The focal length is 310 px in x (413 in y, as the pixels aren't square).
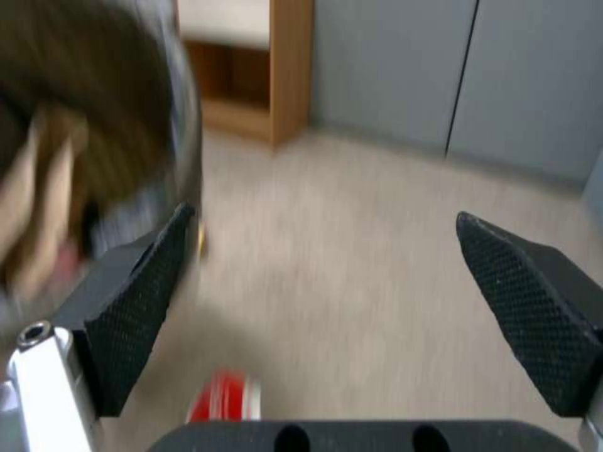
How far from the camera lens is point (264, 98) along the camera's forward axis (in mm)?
1267

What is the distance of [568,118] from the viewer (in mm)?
907

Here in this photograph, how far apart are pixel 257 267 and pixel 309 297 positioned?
11.8 centimetres

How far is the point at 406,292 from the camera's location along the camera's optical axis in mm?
568

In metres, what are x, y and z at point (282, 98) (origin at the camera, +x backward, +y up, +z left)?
(-1.050, 0.324, 0.068)

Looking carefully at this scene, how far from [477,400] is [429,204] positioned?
47.4cm

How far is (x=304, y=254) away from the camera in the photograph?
2.095 ft

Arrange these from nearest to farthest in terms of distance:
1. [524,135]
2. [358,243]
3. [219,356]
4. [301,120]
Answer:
[219,356] < [358,243] < [524,135] < [301,120]

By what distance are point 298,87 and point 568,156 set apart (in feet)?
2.928

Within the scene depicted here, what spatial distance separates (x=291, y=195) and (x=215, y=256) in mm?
265

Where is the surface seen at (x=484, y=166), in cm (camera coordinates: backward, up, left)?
(-105.1, 15.1, -62.7)

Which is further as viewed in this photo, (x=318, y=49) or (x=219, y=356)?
(x=318, y=49)

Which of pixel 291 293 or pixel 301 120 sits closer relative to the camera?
pixel 291 293

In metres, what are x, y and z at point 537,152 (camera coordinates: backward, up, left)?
(-0.969, 0.173, -0.751)

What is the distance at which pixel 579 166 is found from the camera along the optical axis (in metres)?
0.934

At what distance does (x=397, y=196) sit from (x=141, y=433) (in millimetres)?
712

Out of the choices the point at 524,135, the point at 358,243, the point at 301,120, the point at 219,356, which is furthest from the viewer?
the point at 301,120

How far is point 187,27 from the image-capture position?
1.032m

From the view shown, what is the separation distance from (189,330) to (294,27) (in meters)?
0.843

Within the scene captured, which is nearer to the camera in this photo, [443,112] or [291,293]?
[291,293]

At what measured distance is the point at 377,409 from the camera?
0.404 meters

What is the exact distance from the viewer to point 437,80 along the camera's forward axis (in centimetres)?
103.0

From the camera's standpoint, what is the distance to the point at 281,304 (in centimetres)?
53.4
